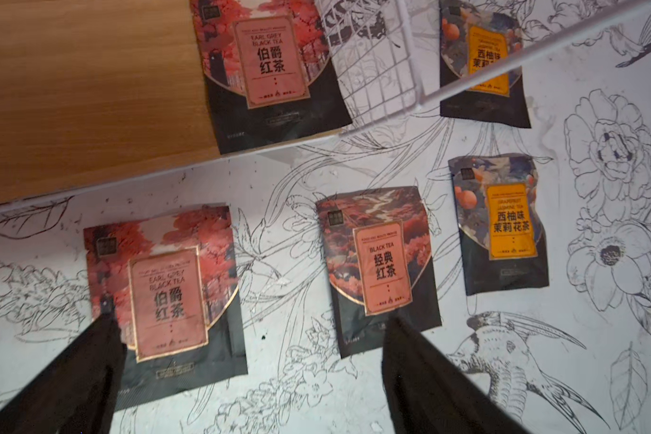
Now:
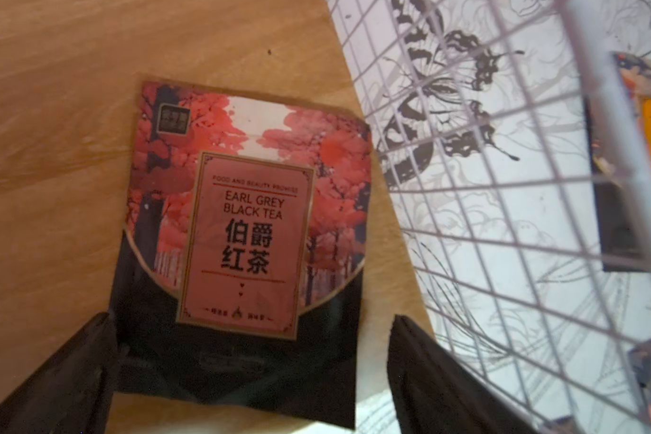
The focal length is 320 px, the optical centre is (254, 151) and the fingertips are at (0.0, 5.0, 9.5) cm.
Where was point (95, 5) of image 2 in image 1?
out of view
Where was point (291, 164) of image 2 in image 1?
[278, 15]
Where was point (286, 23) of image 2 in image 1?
out of view
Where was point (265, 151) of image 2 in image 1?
[263, 13]
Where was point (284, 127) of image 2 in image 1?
[268, 0]
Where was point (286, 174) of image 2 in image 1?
[277, 20]
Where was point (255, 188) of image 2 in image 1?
[265, 31]
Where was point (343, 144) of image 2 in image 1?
[299, 0]
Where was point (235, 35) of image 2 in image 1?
out of view
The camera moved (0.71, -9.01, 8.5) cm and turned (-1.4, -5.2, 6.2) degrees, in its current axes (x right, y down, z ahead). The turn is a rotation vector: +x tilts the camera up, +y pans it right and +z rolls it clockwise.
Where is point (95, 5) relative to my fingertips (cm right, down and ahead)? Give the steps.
Match in image 1: out of view, so can't triangulate
Depth ≈ 11.2 cm
Right of the camera ≈ -5.6 cm
Down from the camera ≈ -4.8 cm
Offset = (right, down, depth) - fingertips = (-5.6, -4.8, 11.2) - (0.0, 5.0, 9.5) = (-5.6, -9.8, 1.7) cm
If I closed now, would that point be between the fingertips? no
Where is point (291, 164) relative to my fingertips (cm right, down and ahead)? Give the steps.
Match in image 1: (278, 15)
Lens distortion: small, but non-square pixels can throw off triangulation
Depth ≈ 10.4 cm
Right of the camera = (x - centre x) * depth / focal length = (291 - 254) * 10.4 / 320 = 1.2 cm
Down from the camera = (y - centre y) * depth / focal length = (164 - 151) * 10.4 / 320 = 0.4 cm
Offset = (right, down, depth) - fingertips = (1.2, 0.4, 10.4) - (0.0, 5.0, 9.5) = (1.2, -4.6, 0.9) cm
If I closed now, would that point be between the fingertips? no
